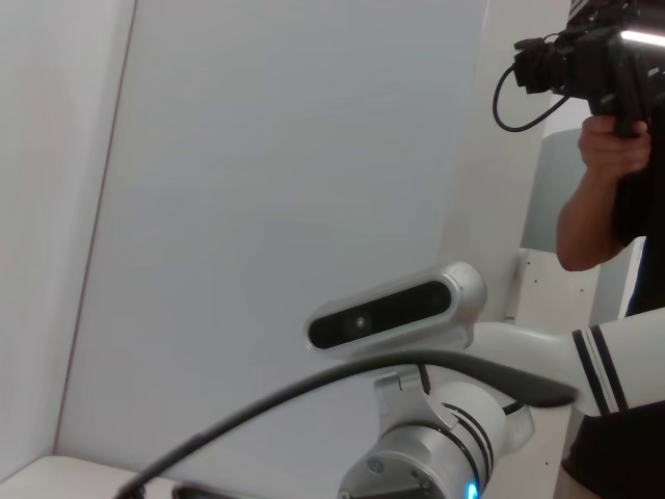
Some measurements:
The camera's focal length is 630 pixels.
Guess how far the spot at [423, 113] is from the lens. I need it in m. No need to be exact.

0.68

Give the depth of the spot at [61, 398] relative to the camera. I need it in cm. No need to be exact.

74

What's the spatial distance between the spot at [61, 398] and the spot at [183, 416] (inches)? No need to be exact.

6

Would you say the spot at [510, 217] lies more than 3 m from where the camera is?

No

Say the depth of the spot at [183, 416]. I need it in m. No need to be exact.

0.73

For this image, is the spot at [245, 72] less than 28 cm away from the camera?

No

